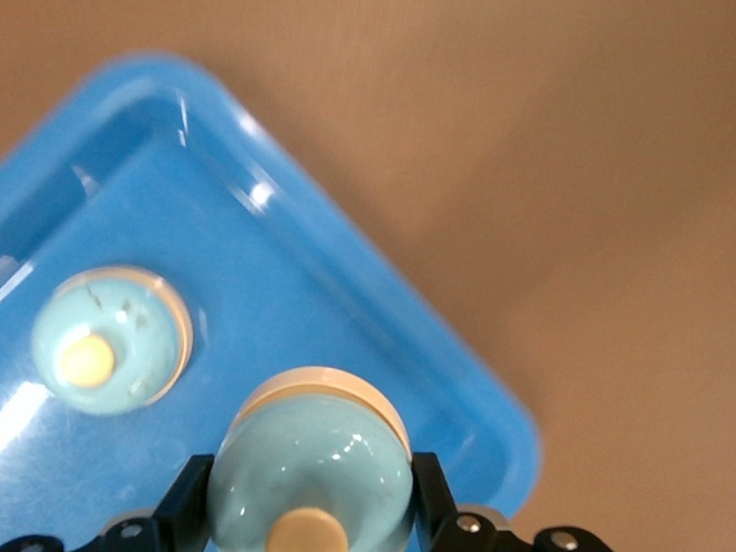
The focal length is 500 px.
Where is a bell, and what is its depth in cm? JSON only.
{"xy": [310, 497], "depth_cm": 11.8}
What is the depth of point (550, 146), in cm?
24.5
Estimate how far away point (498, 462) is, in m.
0.235
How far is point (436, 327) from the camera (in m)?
0.214
